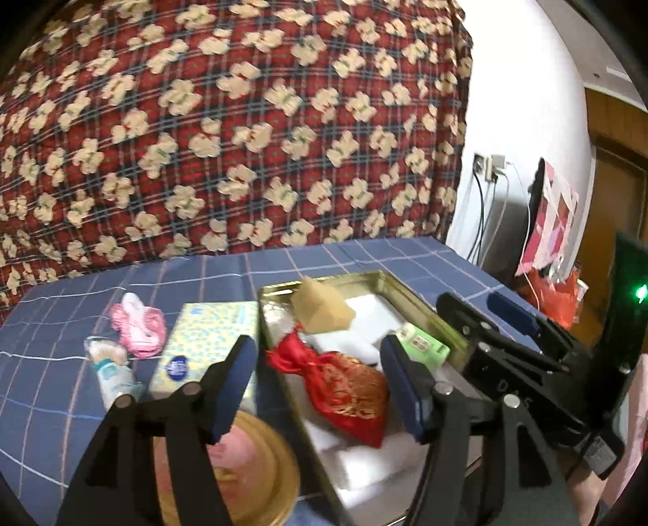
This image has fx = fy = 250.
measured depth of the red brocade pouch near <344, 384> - 17 cm
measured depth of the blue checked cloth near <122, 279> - 38 cm
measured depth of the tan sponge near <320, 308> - 26 cm
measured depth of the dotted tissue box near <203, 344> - 21 cm
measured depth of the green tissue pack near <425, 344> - 25 cm
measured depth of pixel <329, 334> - 27 cm
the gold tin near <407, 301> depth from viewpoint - 33 cm
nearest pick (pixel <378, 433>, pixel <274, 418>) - Pixel <378, 433>
